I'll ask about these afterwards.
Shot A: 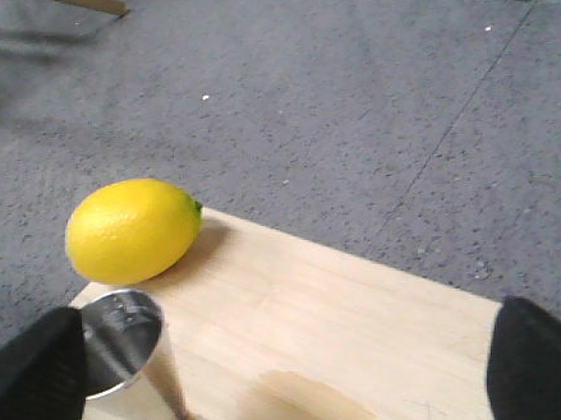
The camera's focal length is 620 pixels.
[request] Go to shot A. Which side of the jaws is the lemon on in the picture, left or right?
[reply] left
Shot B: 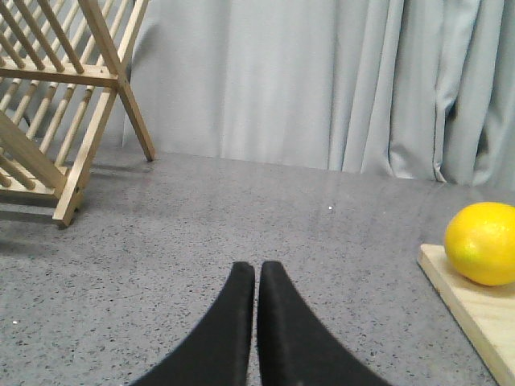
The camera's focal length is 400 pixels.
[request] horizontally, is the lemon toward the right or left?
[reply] right
